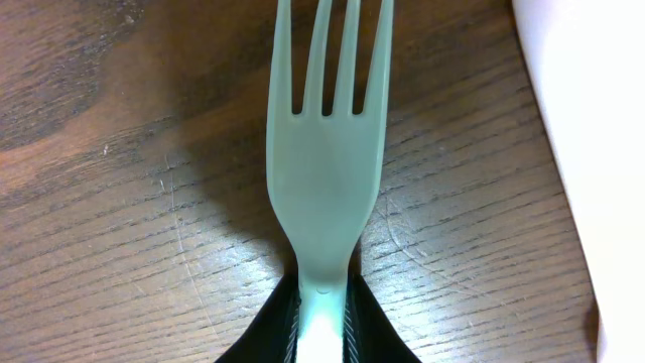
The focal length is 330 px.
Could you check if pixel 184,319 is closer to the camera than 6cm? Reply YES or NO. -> NO
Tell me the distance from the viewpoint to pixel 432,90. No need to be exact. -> 7cm
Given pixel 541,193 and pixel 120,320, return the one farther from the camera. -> pixel 120,320
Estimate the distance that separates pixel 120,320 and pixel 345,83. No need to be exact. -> 11cm
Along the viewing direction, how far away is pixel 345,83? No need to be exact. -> 7cm
